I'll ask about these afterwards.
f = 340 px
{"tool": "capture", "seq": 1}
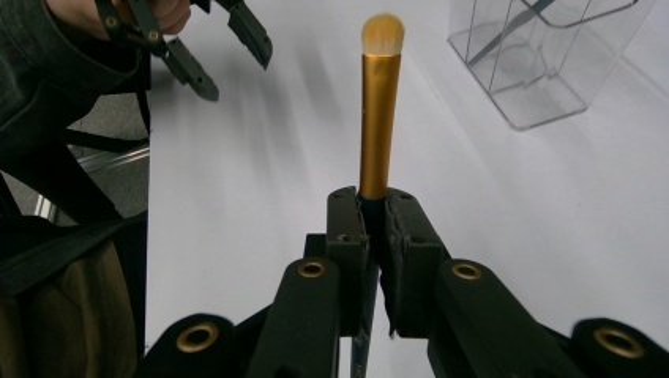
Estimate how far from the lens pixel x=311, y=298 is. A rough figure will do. 62 mm.
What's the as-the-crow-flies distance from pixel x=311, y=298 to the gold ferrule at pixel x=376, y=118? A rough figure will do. 43 mm.
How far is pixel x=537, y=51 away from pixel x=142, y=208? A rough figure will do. 1187 mm.
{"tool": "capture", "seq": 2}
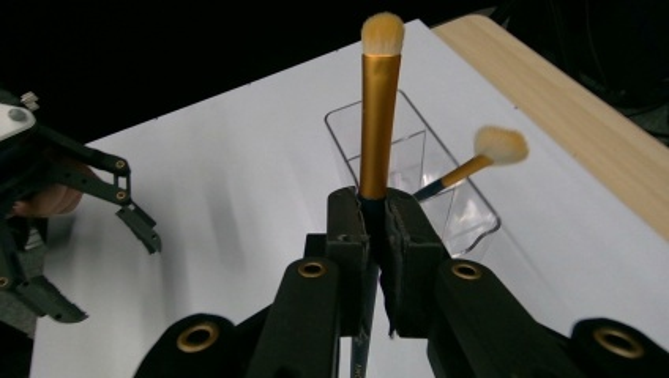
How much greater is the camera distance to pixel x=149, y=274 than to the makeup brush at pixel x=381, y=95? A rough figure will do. 236 mm.
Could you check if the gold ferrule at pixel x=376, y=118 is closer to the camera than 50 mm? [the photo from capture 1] No.
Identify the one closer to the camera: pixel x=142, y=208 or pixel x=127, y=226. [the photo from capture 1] Pixel x=127, y=226.
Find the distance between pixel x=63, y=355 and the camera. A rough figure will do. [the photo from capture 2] 283 mm.
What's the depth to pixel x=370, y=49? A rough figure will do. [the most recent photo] 72 mm.
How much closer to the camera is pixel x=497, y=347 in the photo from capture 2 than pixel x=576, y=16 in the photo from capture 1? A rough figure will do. 180 mm.
